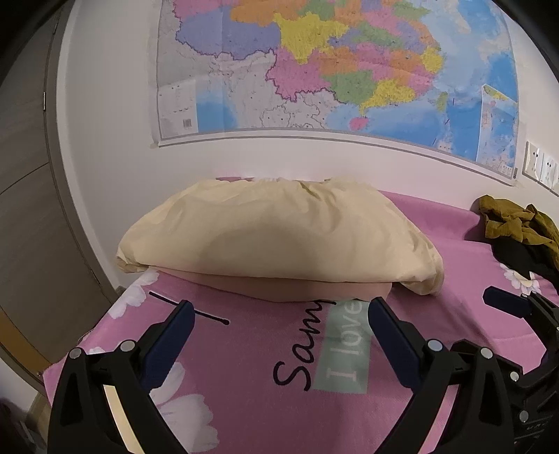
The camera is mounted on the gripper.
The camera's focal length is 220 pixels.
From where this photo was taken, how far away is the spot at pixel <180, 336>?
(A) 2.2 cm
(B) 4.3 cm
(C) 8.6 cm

(C)

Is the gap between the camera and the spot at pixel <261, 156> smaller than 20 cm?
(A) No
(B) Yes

(A)

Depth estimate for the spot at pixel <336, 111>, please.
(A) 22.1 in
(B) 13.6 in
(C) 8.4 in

(B)

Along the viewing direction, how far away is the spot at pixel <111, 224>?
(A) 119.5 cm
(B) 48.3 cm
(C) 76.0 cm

(C)

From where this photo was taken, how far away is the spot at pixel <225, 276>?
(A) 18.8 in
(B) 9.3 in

(B)

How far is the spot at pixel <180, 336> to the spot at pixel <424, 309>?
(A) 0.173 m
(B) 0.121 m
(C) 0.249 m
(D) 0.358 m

(C)

